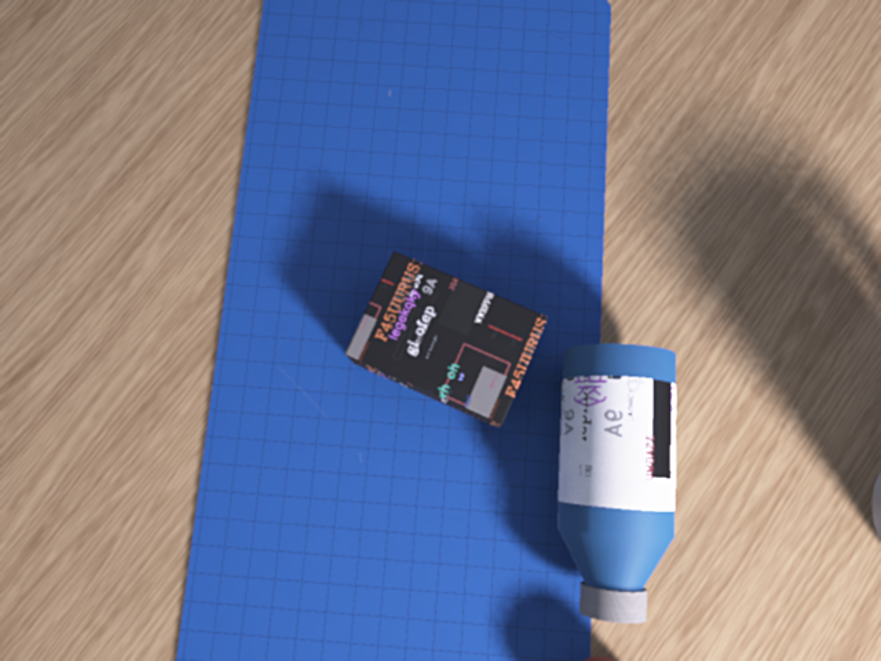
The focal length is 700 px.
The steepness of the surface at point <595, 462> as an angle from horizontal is 34°.
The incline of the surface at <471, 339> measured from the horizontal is 0°.
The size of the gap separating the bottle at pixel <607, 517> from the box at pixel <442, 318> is 1.4 cm.
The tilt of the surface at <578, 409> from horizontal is 55°.
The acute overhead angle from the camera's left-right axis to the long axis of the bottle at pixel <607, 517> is 86°.
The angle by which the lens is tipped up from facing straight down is 10°.
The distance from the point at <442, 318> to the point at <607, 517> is 11.8 cm.
